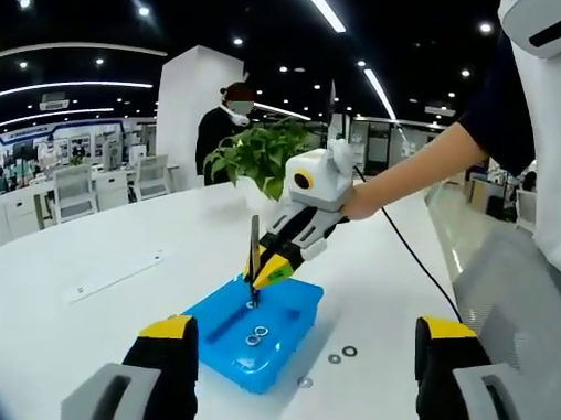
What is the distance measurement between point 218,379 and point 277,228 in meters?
0.201

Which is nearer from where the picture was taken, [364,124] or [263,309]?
[263,309]

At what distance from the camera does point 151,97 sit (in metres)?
4.663

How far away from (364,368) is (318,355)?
5.9 centimetres

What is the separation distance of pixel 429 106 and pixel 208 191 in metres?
5.602

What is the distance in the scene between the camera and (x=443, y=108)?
4.269 m

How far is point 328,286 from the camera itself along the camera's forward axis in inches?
15.36

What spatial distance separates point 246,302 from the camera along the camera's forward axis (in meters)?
0.334

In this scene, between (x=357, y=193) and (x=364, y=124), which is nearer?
(x=357, y=193)

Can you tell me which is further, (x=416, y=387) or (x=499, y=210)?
(x=499, y=210)

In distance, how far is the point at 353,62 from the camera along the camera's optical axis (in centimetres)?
350.9

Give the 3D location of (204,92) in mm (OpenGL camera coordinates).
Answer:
(-1138, 1712, -2972)

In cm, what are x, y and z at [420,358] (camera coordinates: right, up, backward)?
(5.8, -6.4, -7.1)

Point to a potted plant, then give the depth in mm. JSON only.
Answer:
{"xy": [262, 153], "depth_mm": 725}

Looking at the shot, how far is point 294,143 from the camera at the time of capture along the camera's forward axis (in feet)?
2.464

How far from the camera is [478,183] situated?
153.77 inches

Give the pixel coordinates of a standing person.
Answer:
[224, 116]

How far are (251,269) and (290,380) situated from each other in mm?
137

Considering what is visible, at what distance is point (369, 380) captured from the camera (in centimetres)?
19.2
